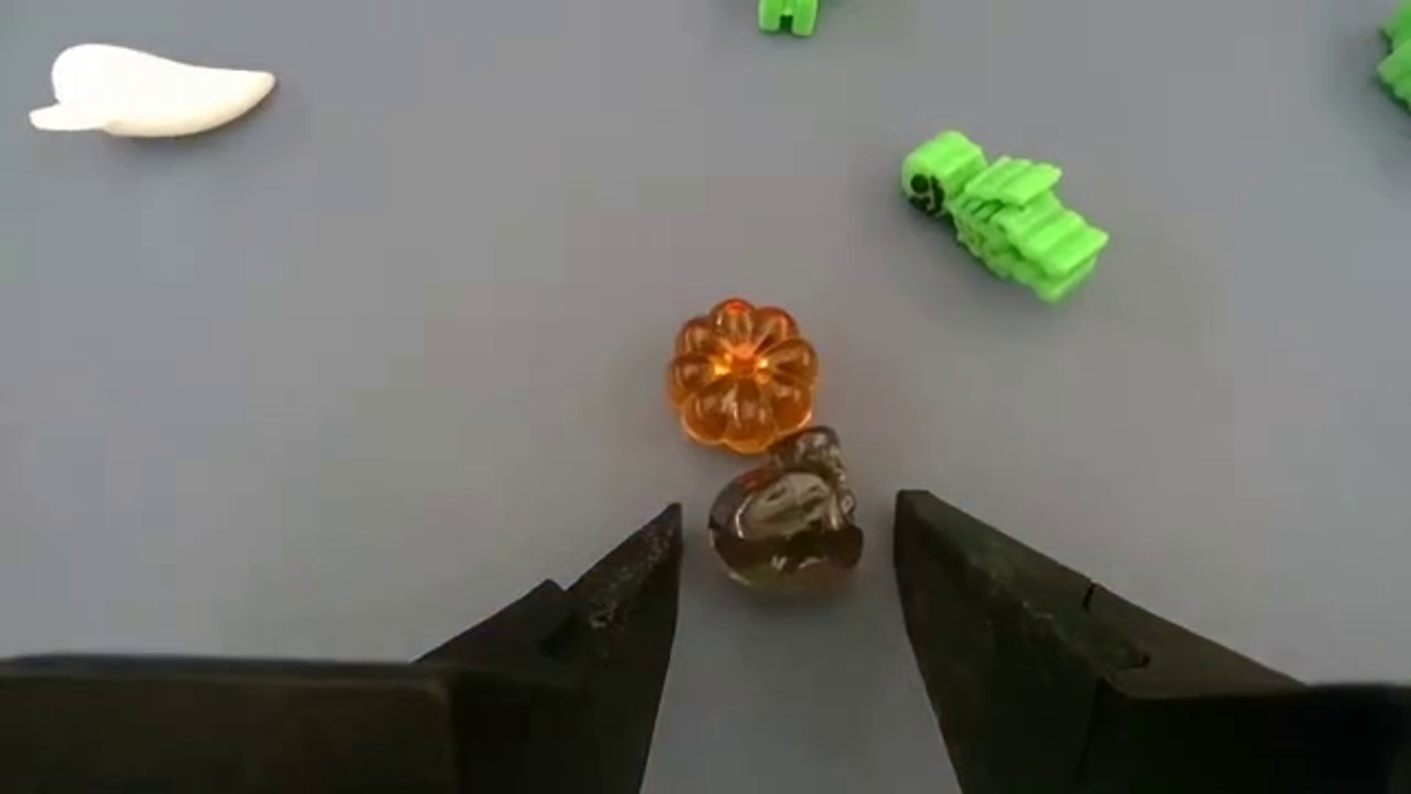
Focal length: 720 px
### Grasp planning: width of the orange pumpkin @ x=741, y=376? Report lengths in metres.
around 0.022 m

